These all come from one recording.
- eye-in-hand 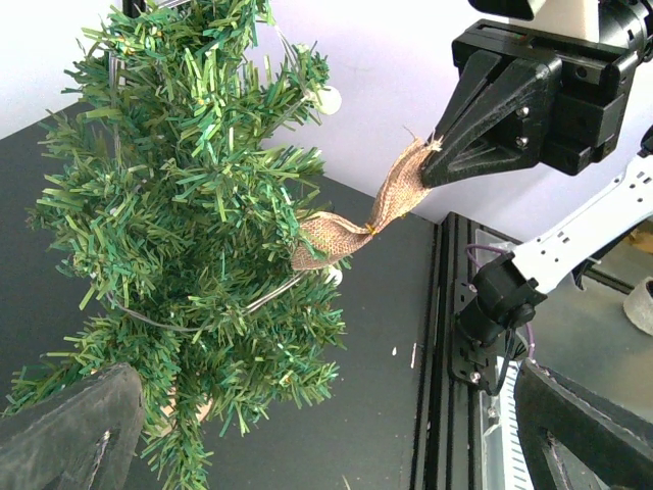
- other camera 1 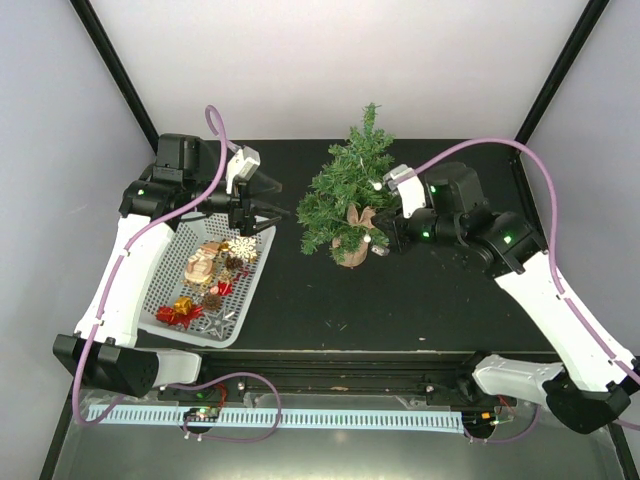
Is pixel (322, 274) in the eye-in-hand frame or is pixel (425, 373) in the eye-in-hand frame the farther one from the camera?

pixel (425, 373) in the eye-in-hand frame

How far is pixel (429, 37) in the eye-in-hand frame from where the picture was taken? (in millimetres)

668

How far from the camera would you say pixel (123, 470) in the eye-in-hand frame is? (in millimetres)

86

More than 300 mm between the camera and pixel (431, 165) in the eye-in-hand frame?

No

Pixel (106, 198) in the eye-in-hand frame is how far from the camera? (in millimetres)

184

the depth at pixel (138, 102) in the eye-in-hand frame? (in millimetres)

183

